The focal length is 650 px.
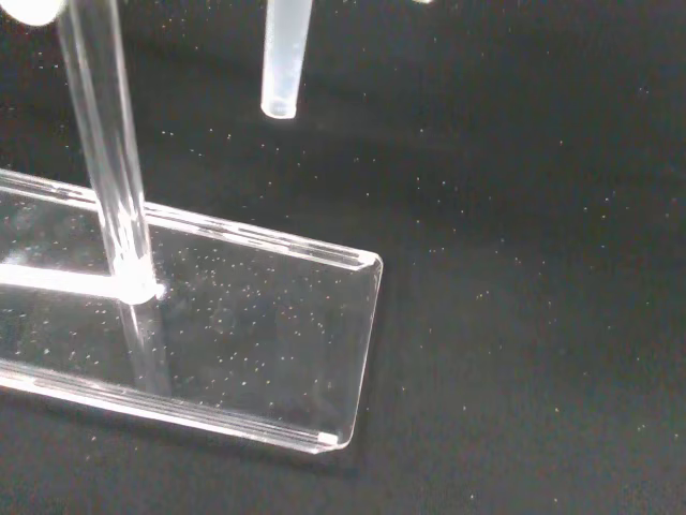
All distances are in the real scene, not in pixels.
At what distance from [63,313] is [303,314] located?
97 millimetres

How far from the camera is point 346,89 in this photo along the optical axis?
1.296ft

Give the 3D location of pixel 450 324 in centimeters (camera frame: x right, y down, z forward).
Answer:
(4.7, 3.0, 29.5)

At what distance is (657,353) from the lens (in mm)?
302

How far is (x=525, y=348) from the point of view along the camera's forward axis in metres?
0.293

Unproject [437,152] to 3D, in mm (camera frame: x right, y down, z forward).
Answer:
(52, -60, 370)

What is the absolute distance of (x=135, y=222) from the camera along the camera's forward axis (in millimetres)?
243

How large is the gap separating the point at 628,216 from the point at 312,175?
0.173 meters

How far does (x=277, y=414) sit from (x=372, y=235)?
0.107 metres

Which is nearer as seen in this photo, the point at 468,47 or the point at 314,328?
the point at 314,328

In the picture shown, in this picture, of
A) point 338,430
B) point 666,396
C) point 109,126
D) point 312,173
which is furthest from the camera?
point 312,173

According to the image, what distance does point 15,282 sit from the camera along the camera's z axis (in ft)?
0.898

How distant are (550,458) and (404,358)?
0.069 metres

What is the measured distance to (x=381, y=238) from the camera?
0.322 metres

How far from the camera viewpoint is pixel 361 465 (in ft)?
0.813

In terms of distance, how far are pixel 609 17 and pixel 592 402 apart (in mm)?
337

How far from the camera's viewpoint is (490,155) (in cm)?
37.5

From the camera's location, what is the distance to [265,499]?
235 millimetres

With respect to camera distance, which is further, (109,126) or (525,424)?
(525,424)

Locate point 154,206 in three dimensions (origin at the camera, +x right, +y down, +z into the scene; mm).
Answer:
(-90, -25, 311)

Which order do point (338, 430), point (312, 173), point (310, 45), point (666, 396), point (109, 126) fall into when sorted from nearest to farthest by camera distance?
point (109, 126) → point (338, 430) → point (666, 396) → point (312, 173) → point (310, 45)

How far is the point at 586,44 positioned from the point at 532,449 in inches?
12.59

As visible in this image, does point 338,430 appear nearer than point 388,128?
Yes
